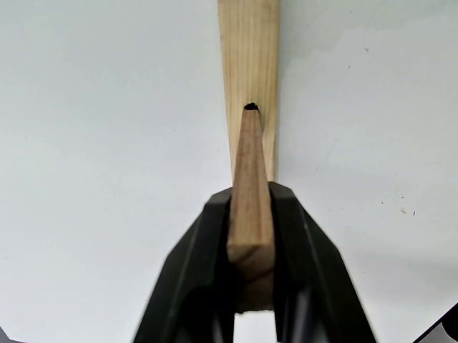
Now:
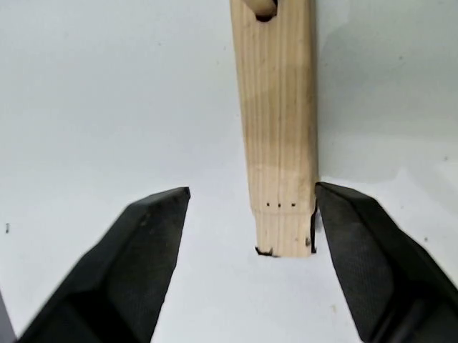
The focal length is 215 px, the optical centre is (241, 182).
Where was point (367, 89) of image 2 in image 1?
[290, 176]
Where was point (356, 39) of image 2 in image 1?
[288, 154]
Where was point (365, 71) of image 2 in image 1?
[290, 168]
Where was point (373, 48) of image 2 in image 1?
[295, 160]
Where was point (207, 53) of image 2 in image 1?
[198, 136]
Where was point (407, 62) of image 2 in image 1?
[309, 169]
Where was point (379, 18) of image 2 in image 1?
[300, 147]
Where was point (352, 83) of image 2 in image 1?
[283, 172]
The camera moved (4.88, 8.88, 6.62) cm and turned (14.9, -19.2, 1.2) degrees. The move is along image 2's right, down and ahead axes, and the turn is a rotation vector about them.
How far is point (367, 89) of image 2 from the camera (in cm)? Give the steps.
Same point in image 1: (290, 176)
Lens distortion: small
Corrected for the turn = (290, 176) rotated by (-14.9, 19.2, -1.2) degrees = (379, 235)
Parallax in y = 235 - 89 = 146 px
Pixels from centre = 235 - 182 = 53 px
Depth = (focal length × move down - pixels from centre × move ahead) / parallax = (215 × 8.88 - 53 × 6.62) / 146 = (1909.2 - 350.86) / 146 = 1558.34 / 146 = 10.7 cm
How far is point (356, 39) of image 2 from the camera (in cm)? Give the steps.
Same point in image 1: (288, 154)
Lens distortion: small
Corrected for the turn = (288, 154) rotated by (-14.9, 19.2, -1.2) degrees = (373, 209)
Parallax in y = 209 - 39 = 170 px
Pixels from centre = 209 - 182 = 27 px
Depth = (focal length × move down - pixels from centre × move ahead) / parallax = (215 × 8.88 - 27 × 6.62) / 170 = (1909.2 - 178.74) / 170 = 1730.46 / 170 = 10.2 cm
